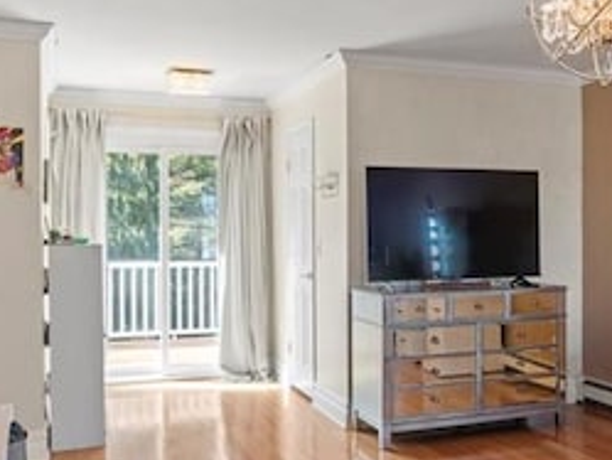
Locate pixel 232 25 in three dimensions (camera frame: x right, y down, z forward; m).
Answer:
(-0.38, -1.12, 4.28)

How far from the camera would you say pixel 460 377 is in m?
4.63

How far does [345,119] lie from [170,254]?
253cm

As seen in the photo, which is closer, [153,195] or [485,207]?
[485,207]

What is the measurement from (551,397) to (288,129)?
289cm

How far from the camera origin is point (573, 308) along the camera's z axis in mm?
5389

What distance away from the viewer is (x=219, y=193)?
6.63 metres

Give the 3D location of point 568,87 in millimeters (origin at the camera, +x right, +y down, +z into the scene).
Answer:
(1922, -1039, 5382)

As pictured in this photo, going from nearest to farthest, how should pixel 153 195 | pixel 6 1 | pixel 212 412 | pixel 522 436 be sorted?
pixel 6 1 < pixel 522 436 < pixel 212 412 < pixel 153 195

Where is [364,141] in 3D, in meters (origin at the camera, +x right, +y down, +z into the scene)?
(0.40, -0.58, 4.98)

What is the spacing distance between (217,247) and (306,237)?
1.20 metres

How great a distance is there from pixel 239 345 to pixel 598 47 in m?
4.85

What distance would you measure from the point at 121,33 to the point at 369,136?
1.60m

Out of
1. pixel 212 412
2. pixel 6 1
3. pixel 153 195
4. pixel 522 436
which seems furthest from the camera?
pixel 153 195

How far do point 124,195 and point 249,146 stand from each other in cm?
112

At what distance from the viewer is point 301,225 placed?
5.90 m

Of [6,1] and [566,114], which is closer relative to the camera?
[6,1]

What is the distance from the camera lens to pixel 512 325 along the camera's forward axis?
4697 mm

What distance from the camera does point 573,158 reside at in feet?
17.7

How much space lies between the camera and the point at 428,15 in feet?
13.0

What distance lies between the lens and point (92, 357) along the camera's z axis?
15.8ft

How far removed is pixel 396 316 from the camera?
4.55 m
